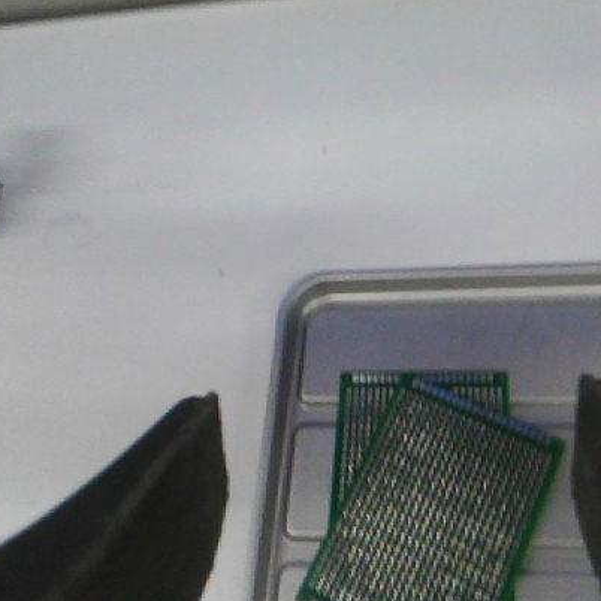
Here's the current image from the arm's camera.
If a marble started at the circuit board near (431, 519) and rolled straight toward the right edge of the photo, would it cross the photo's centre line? no
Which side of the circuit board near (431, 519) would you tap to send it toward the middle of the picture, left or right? right
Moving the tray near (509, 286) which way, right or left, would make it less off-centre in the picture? left
